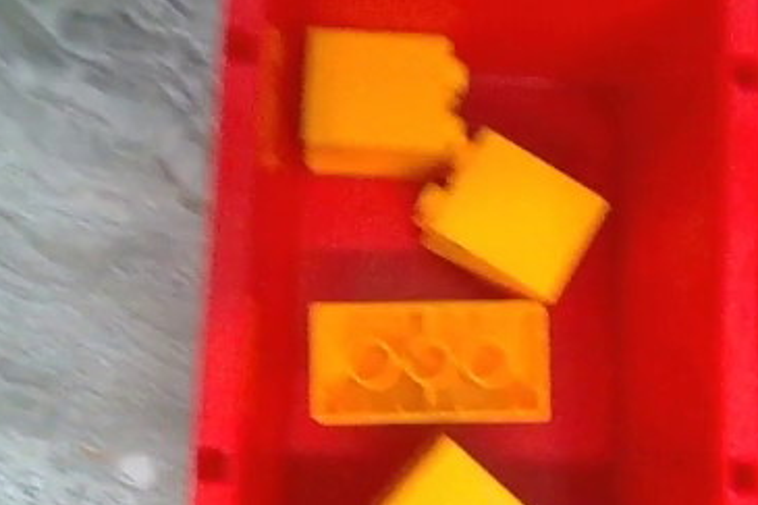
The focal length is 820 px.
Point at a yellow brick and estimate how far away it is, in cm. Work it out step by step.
Pixel: (509, 221)
Opposite edges: (449, 183), (580, 259)
Size in pixels = sqrt((580 - 449)^2 + (259 - 183)^2) = 151 px
Actual size ≈ 4.1 cm
Distance = focal length * actual size / size in pixels = 820 * 4.1 / 151 = 22.3 cm
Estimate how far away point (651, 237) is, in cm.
22.2
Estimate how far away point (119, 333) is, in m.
0.25
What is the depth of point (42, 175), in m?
0.25
